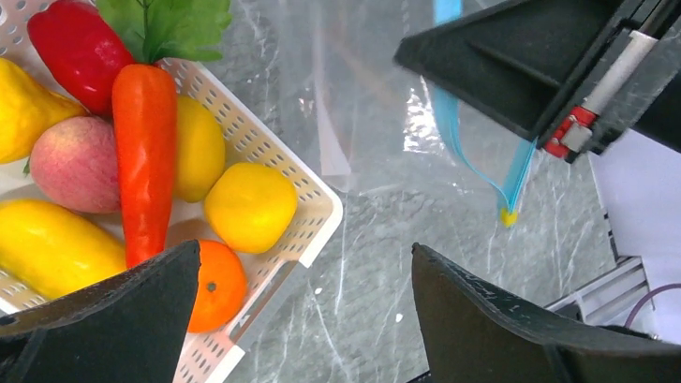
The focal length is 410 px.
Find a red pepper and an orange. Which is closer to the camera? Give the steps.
Red pepper: at (81, 48), depth ≈ 28.5 cm
Orange: at (221, 272), depth ≈ 31.5 cm
Depths: 28.5 < 31.5
Closer to the camera: red pepper
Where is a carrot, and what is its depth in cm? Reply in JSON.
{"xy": [144, 87], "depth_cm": 27.6}
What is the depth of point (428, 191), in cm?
49.8
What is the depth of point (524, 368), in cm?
6.8
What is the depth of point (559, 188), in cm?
60.8
